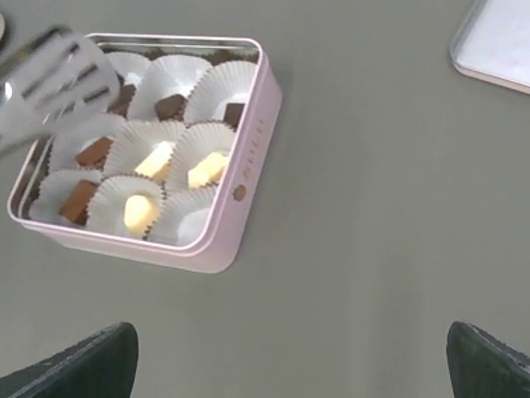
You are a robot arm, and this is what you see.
Relative to the chocolate seen at <73, 210>, is the square pink tin seen at <211, 253> on the left or the right in the image? Right
Does the gripper undershoot the chocolate seen at <73, 210> with its fingertips when it advances 40 centimetres in its pointing direction? Return a boolean. False
